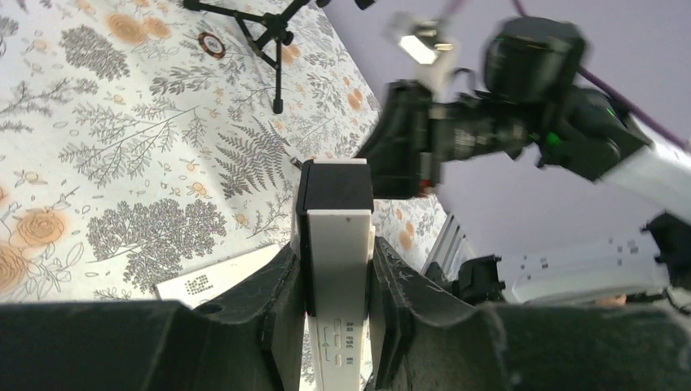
Input: How much further from the lens than the point at (572,54) is the point at (181,90)? Roughly is fine.
Output: I'd say 6 inches.
Input: Which one is less deep in the scene, the point at (282,157) or the point at (488,98)?
Output: The point at (488,98) is closer.
Input: Compute the depth of the point at (288,163) in camera coordinates. Roughly is fine.
Output: 20 inches.
Input: What distance is the point at (181,149) from the camera at? Roughly is fine.
Output: I'd say 15 inches.
Input: From this vantage point, how far off is the point at (395,24)? Roughly is fine.
Output: 11 inches from the camera.
Input: How far apart, point to point, are the point at (572,54) and the point at (288,163)? Roughly is fine.
Output: It comes to 14 inches.
